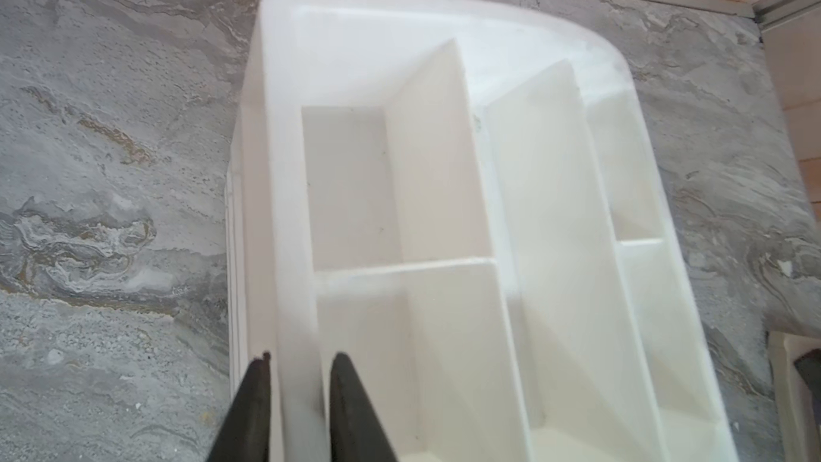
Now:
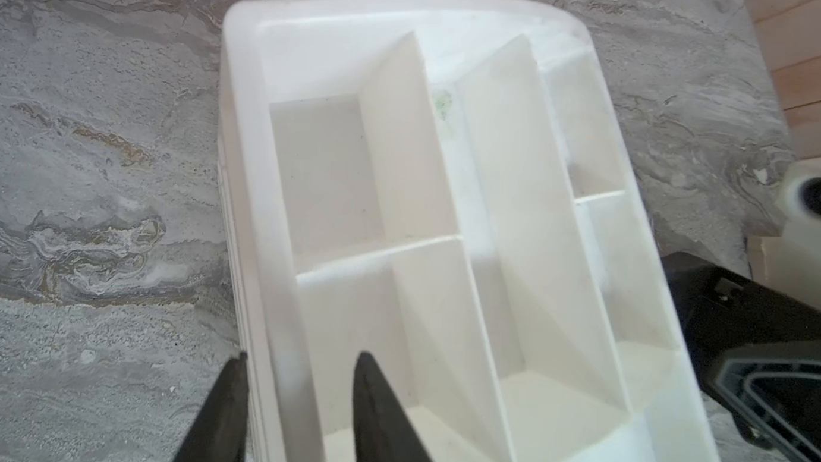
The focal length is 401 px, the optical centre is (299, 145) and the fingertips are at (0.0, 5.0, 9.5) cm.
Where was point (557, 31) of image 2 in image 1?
[601, 61]
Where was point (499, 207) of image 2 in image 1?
[527, 244]
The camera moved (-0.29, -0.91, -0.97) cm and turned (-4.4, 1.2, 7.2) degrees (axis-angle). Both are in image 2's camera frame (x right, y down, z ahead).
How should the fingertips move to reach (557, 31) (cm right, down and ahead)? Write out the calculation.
Match in image 1: (601, 61)
Lens distortion: small, but non-square pixels can throw off triangulation
Depth by eye ≈ 17.5 cm
Right of the camera ≈ 11.3 cm
Down from the camera ≈ -4.7 cm
From the fingertips = (right, down, depth) - fingertips = (11.3, -4.7, 17.5) - (0.0, 5.0, 9.5) = (11.3, -9.7, 8.0) cm
If I closed now, would that point be between the fingertips? no
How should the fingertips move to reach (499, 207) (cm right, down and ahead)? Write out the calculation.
Match in image 1: (527, 244)
Lens distortion: small, but non-square pixels can throw off triangulation
Depth by eye ≈ 19.2 cm
Right of the camera ≈ 9.6 cm
Down from the camera ≈ 2.8 cm
From the fingertips = (right, down, depth) - fingertips = (9.6, 2.8, 19.2) - (0.0, 5.0, 9.5) = (9.6, -2.2, 9.7) cm
If I closed now, would that point be between the fingertips? no
